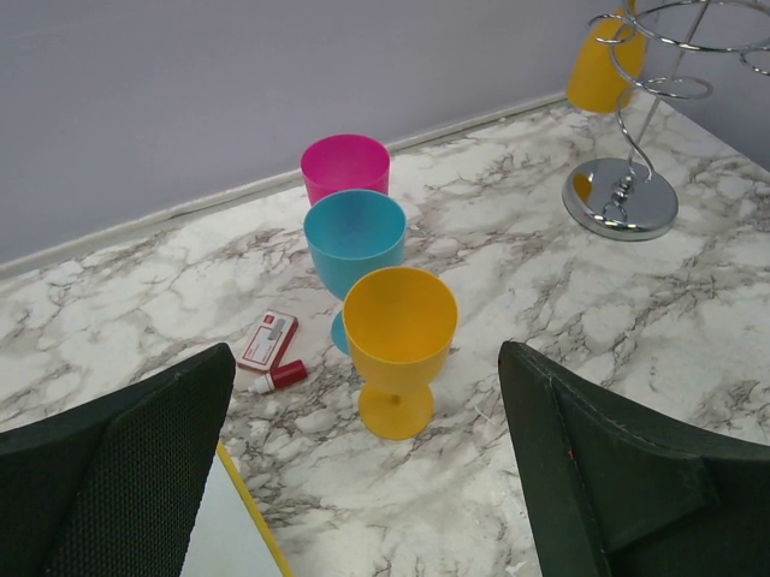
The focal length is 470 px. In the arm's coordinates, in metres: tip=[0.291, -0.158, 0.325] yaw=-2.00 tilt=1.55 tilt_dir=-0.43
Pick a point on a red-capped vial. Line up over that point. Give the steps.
Red-capped vial: pixel (282, 378)
Spot straight below the gripper: (384, 549)
Offset right in the image ≈ -0.101 m
Offset up in the image ≈ 0.152 m
Image right, in the arm's axes = (cos(yaw), sin(yaw)) = (cos(-2.00), sin(-2.00)) = (-0.416, -0.909)
Image up, in the arm's axes = (-sin(yaw), cos(yaw)) = (0.909, -0.416)
Move = offset right · image right + offset up · image up = -0.101 · (-0.416, -0.909) + 0.152 · (0.909, -0.416) = (0.180, 0.029) m
New position = tip + move = (0.291, -0.158) + (0.180, 0.029) = (0.471, -0.129) m
Distance to move = √(0.180² + 0.029²) = 0.182 m
Lined up before moving (within 0.02 m)? 0.182 ≥ 0.02, so no
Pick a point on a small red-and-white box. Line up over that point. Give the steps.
Small red-and-white box: pixel (271, 337)
Spot straight below the gripper: (384, 549)
Offset right in the image ≈ -0.118 m
Offset up in the image ≈ 0.200 m
Image right, in the arm's axes = (cos(yaw), sin(yaw)) = (cos(-2.00), sin(-2.00)) = (-0.416, -0.909)
Image up, in the arm's axes = (-sin(yaw), cos(yaw)) = (0.909, -0.416)
Move = offset right · image right + offset up · image up = -0.118 · (-0.416, -0.909) + 0.200 · (0.909, -0.416) = (0.231, 0.024) m
New position = tip + move = (0.291, -0.158) + (0.231, 0.024) = (0.522, -0.134) m
Distance to move = √(0.231² + 0.024²) = 0.232 m
Lined up before moving (within 0.02 m)? 0.232 ≥ 0.02, so no
